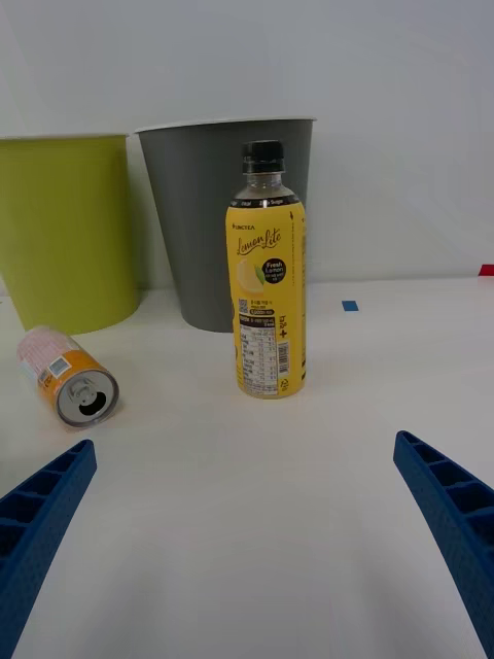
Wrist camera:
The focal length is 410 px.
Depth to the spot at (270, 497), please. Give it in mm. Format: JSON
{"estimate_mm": 258}
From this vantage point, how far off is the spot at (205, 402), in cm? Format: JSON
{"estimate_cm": 36.0}
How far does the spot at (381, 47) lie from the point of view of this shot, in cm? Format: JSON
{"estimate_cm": 50.8}
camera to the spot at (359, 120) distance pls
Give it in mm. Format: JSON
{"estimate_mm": 547}
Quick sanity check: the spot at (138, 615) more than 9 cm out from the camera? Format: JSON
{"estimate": true}
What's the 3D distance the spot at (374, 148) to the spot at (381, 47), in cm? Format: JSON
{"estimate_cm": 11.8}
